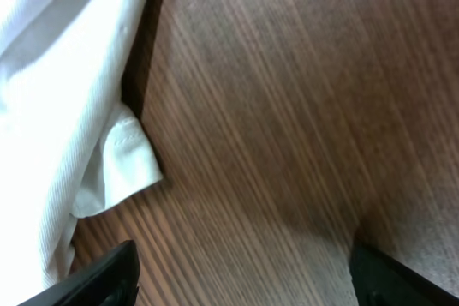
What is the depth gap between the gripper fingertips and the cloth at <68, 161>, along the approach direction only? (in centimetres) 1.3 centimetres
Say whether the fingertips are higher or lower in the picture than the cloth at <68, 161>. lower
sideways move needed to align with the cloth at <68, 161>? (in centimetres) 6.3 centimetres to the left
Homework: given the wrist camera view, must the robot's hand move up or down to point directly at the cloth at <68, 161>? up
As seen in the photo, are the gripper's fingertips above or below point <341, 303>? above
